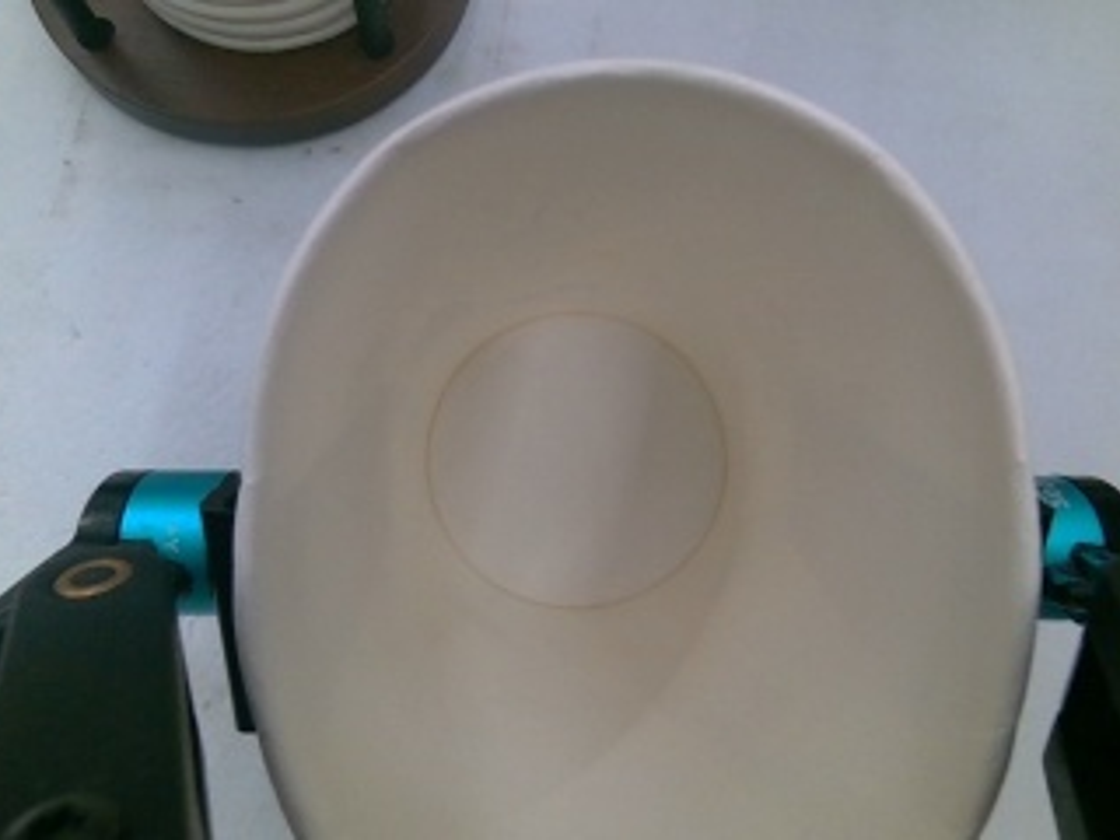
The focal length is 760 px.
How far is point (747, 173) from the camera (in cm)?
7.7
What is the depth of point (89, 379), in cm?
17.0
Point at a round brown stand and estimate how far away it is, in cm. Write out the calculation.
Location: (215, 96)
Edge pixels: (82, 71), (425, 71)
Size in the image = 425 - 82 = 343 px
True size ≈ 7.9 cm
Depth = focal length * true size / size in the image = 760 * 7.9 / 343 = 17.5 cm
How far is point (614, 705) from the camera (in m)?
0.097
